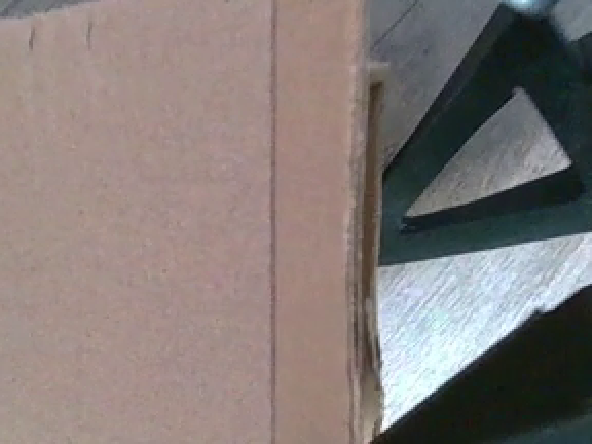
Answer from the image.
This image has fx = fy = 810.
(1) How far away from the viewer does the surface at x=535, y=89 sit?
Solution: 19.1 centimeters or so.
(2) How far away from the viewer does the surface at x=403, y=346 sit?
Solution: 24.4 centimeters or so.
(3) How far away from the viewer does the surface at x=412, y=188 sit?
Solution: 20.9 centimeters or so.
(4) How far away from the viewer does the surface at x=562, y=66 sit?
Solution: 18.7 centimeters or so.
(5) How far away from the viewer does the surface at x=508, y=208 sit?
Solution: 21.2 centimeters or so.
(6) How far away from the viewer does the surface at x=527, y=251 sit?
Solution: 25.5 centimeters or so.
